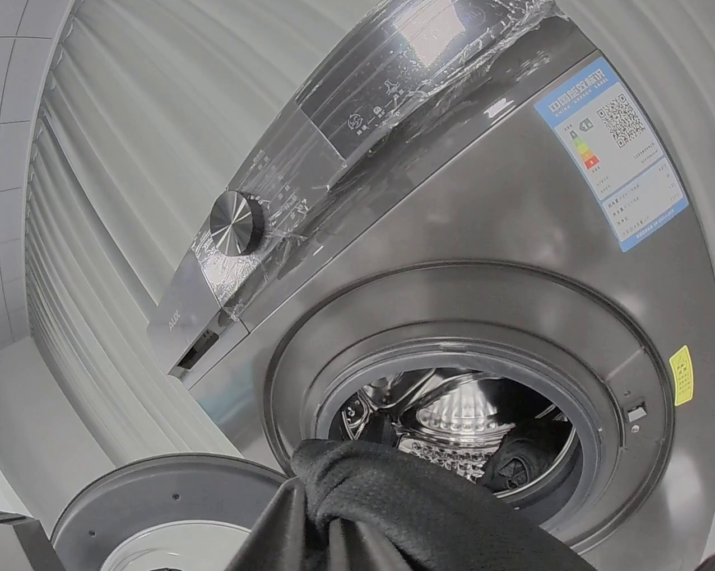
> Range to pixel (133,283)? Give it in inches.
43.5
> If I'm looking through this camera, how far away is pixel (448,338)? Give it in inches.
9.2
> Could you estimate how far pixel (279,462) is from the camera? Give it in inches.
14.1
> Please estimate how far pixel (548,382) lies from pixel (448,338). Give it in inches.
3.5
> Camera-to-pixel (566,368) range? Give it in inches.
8.1
